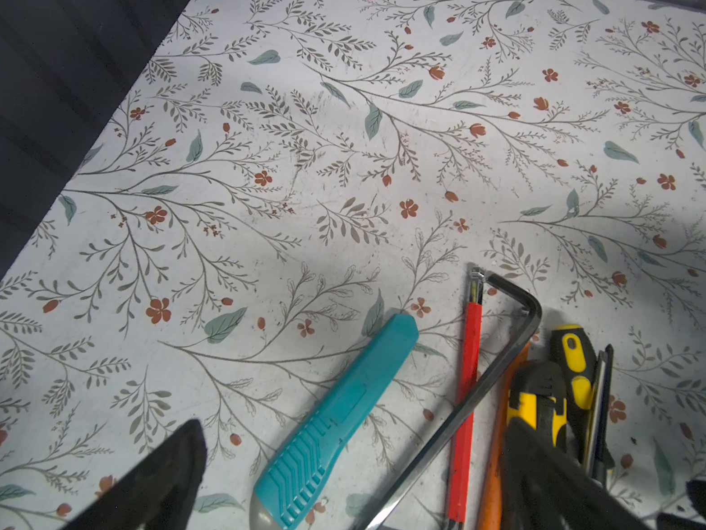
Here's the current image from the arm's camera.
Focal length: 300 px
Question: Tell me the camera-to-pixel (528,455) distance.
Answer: around 82 mm

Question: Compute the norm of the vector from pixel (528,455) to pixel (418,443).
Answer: around 139 mm

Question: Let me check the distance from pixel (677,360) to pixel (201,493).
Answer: around 344 mm

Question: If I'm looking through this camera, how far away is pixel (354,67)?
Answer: around 308 mm

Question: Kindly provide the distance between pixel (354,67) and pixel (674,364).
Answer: around 357 mm

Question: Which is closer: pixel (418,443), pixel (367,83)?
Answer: pixel (418,443)

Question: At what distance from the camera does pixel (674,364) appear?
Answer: around 223 mm

